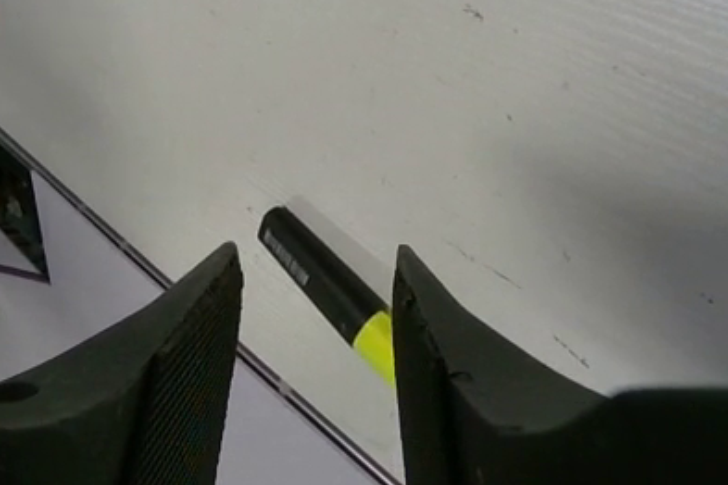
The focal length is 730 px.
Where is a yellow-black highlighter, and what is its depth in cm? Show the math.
Position in the image: (349, 304)
Endpoints: (318, 310), (354, 275)
Size in pixels = sqrt((354 - 318)**2 + (310 - 275)**2) = 50 px
Actual size ~ 2.4 cm
Depth = focal length * actual size / size in pixels = 730 * 2.4 / 50 = 35.0 cm
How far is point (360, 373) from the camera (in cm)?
36.0
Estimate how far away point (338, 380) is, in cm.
37.7
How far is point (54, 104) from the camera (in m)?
0.494
